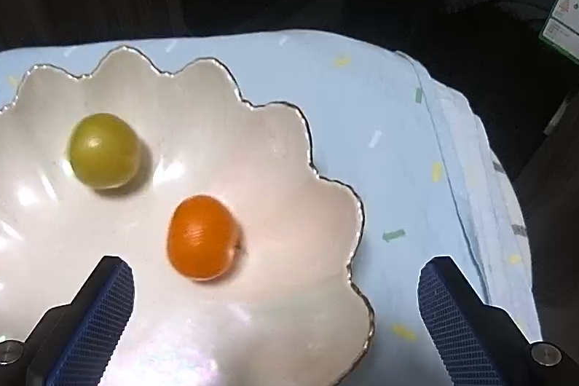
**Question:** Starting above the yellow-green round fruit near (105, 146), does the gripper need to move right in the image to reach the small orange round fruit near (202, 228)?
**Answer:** yes

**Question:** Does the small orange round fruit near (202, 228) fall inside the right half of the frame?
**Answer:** no

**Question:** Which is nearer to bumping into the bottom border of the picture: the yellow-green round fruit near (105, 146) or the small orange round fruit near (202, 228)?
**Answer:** the small orange round fruit

